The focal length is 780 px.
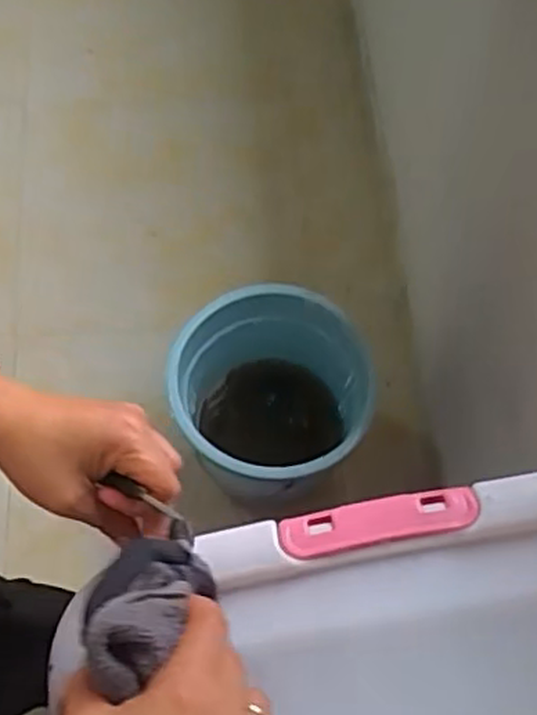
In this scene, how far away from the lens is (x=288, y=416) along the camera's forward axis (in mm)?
1368

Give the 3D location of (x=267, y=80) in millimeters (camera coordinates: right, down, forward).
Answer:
(-1, -700, 2001)

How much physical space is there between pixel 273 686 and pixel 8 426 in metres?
0.20

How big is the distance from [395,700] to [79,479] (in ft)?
0.68

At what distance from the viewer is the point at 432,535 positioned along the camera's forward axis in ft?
1.47

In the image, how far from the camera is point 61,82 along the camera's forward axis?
1.98m

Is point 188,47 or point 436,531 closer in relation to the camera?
point 436,531

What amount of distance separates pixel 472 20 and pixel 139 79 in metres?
0.83

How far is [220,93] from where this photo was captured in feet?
6.60

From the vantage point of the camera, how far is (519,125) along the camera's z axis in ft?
5.83

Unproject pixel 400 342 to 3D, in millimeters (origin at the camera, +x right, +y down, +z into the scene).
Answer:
(264, -29, 1547)

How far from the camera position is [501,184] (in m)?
1.79

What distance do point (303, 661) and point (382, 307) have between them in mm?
1205

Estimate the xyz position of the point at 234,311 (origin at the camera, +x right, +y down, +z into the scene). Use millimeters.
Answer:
(-55, -73, 1266)

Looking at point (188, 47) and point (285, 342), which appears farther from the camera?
point (188, 47)

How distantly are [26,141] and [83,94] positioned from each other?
187 mm

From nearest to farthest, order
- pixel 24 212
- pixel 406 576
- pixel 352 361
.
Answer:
pixel 406 576 → pixel 352 361 → pixel 24 212

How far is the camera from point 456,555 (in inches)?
17.40

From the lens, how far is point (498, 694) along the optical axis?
39.7cm

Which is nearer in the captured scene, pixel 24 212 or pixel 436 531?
pixel 436 531

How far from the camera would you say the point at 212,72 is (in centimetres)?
200.9

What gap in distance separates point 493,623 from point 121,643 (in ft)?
0.66

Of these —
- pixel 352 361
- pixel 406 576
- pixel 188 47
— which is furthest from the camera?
pixel 188 47
